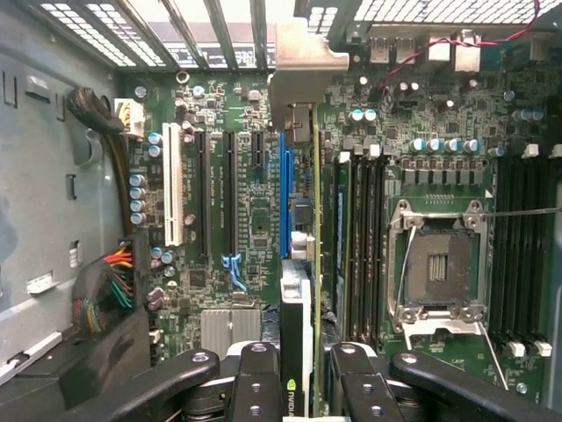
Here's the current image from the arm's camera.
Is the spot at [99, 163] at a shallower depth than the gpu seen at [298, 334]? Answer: no
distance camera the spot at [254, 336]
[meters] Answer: 0.26m
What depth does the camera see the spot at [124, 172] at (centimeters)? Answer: 25cm
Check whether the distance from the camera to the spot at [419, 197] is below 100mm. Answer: no
